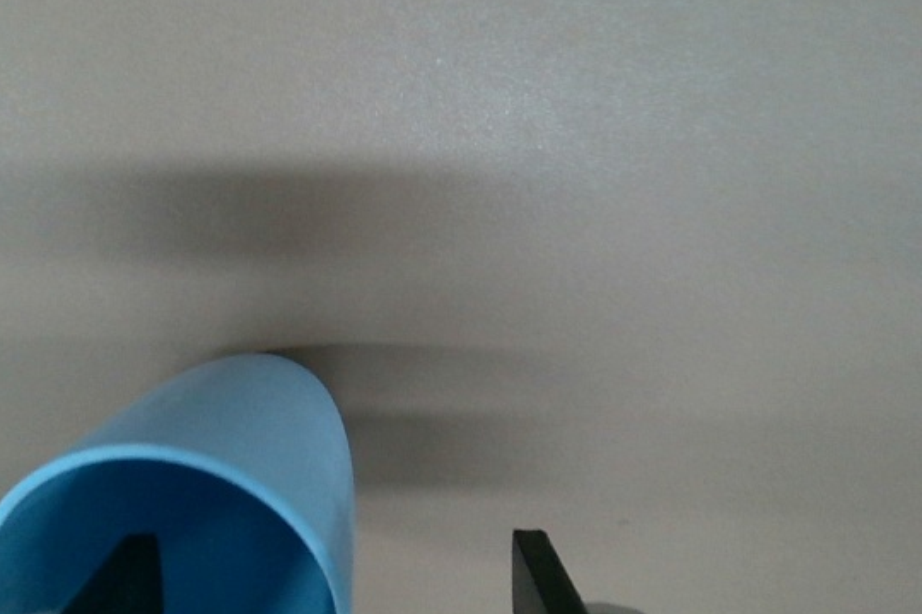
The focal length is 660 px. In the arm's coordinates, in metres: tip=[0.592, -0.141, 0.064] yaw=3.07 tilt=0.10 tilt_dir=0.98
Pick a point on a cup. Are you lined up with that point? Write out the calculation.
Cup: pixel (226, 464)
Where the gripper would land: (345, 501)
Error right in the picture ≈ -0.017 m
Error up in the picture ≈ 0.037 m
Picture right, in the arm's axes = (cos(yaw), sin(yaw)) = (cos(3.07), sin(3.07)) = (-0.997, 0.072)
Picture up, in the arm's axes = (-sin(yaw), cos(yaw)) = (-0.072, -0.997)
Move = error right * picture right + error up * picture up = -0.017 * (-0.997, 0.072) + 0.037 * (-0.072, -0.997) = (0.014, -0.038) m
Target = tip + move = (0.592, -0.141) + (0.014, -0.038) = (0.606, -0.179) m
Length of the move = sqrt(0.014^2 + (-0.038)^2) = 0.040 m
Lined up (within 0.02 m)? 0.040 >= 0.02, so no
